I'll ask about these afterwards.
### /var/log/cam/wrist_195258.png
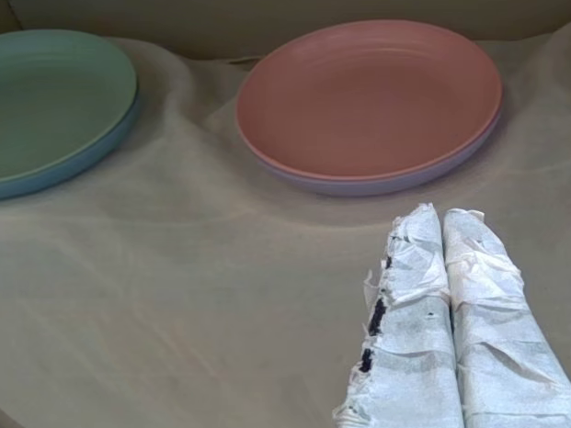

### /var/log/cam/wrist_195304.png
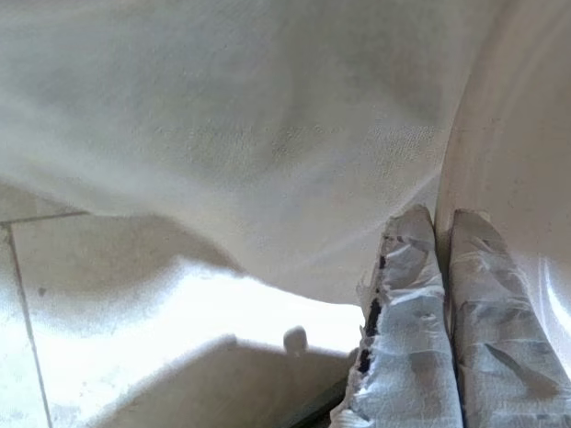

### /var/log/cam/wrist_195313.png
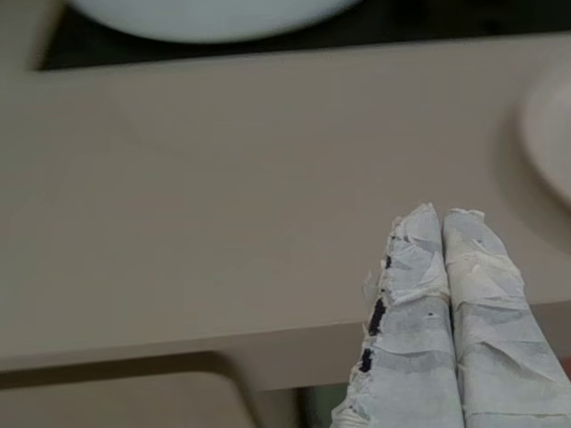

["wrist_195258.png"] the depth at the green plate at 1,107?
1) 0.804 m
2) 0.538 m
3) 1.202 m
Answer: 2
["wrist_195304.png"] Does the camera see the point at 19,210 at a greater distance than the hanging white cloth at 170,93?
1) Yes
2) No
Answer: 1
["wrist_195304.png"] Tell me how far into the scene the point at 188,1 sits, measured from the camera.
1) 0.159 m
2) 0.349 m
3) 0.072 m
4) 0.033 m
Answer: 1
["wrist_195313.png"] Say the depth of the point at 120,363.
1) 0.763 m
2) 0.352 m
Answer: 2
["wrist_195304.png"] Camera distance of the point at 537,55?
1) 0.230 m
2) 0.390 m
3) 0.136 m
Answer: 3
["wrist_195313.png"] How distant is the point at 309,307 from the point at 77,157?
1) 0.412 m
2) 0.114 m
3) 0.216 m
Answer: 3
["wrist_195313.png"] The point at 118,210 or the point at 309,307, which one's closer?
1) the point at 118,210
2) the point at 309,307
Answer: 2
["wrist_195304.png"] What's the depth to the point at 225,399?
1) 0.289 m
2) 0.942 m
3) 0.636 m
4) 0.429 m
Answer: 3
